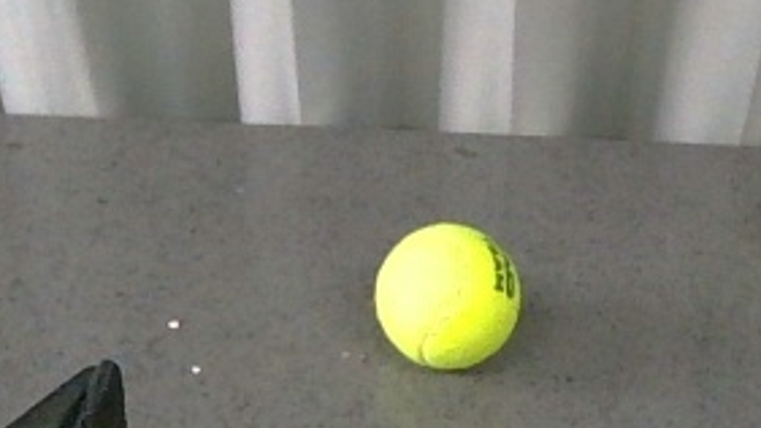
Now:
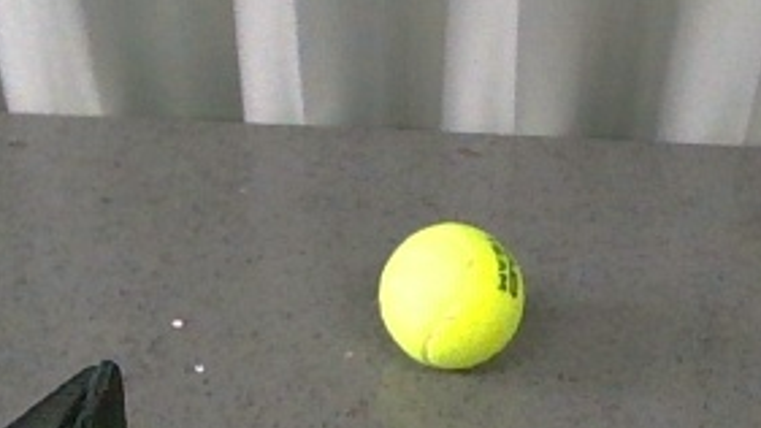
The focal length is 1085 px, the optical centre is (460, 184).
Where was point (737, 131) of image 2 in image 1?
[734, 130]
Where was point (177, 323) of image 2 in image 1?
[173, 324]
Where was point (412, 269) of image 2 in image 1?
[409, 270]
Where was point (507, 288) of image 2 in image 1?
[503, 288]
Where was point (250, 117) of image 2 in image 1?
[247, 118]
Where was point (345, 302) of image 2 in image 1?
[341, 302]
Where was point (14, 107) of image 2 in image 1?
[11, 108]
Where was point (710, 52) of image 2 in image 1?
[707, 52]
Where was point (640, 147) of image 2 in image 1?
[637, 147]
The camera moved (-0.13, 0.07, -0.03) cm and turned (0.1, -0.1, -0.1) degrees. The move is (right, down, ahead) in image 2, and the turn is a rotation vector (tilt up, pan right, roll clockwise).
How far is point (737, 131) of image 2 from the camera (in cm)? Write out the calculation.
Match in image 1: (734, 130)
Lens distortion: small
With the camera's turn undone = (734, 130) rotated by (-0.1, 0.1, 0.1) degrees = (736, 132)
Disparity in x = 736 - 737 = -1 px, too small to triangulate
Estimated depth: about 71.7 cm
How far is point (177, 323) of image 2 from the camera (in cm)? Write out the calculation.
Match in image 1: (173, 324)
Lens distortion: small
With the camera's turn undone = (173, 324) rotated by (-0.1, 0.1, 0.1) degrees = (175, 325)
Disparity in x = 175 - 177 = -2 px, too small to triangulate
Estimated depth: about 53.3 cm
